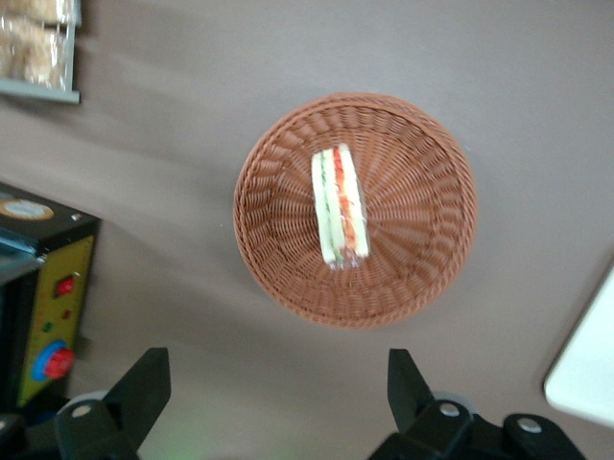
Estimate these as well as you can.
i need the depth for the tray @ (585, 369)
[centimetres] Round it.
54
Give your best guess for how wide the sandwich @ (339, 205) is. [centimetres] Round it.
5
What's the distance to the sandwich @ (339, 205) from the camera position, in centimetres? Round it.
41
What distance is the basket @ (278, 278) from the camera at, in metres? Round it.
0.50
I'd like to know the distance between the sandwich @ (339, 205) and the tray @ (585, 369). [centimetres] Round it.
45
